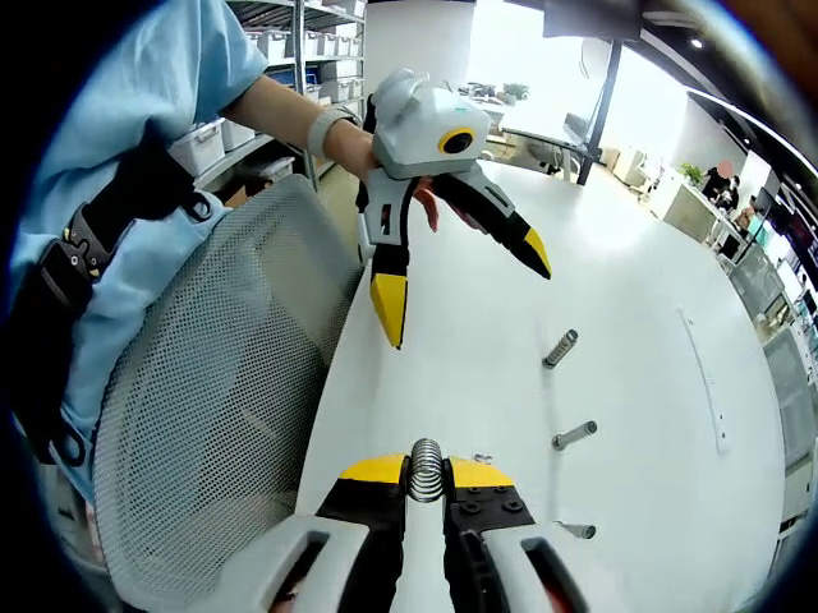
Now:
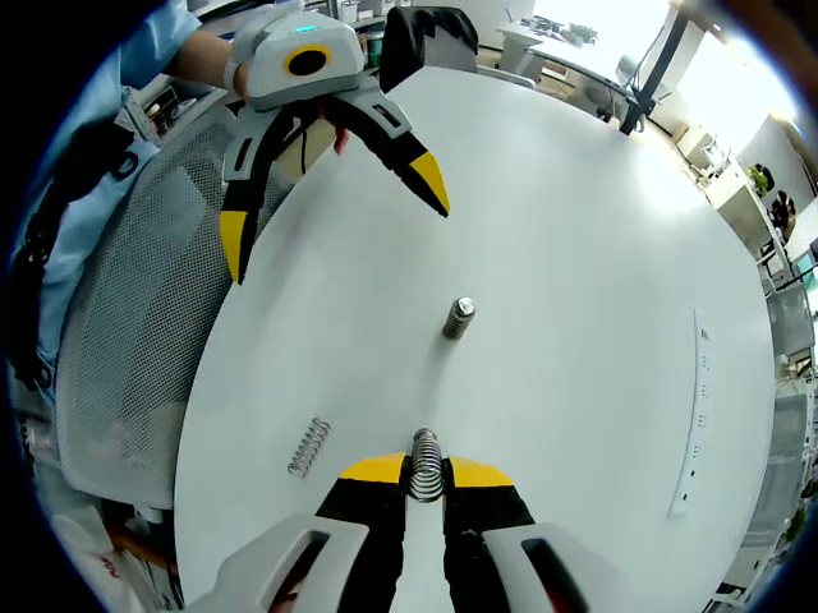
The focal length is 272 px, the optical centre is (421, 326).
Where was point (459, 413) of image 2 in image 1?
[570, 417]
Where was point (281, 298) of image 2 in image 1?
[400, 363]
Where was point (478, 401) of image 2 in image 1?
[578, 405]
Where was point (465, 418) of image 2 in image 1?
[575, 419]
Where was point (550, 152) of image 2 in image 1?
[547, 220]
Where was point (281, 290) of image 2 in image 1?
[397, 356]
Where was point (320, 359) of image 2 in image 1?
[458, 407]
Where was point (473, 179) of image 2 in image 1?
hidden
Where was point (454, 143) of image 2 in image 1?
hidden
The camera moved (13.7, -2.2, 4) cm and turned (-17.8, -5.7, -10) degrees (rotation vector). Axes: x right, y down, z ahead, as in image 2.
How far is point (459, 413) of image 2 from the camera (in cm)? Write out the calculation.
Match in image 1: (570, 417)
Lens distortion: too large to triangulate
Estimated depth ≈ 20.5 cm
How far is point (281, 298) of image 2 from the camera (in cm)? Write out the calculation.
Match in image 1: (400, 363)
Lens distortion: too large to triangulate
Estimated depth ≈ 22.7 cm
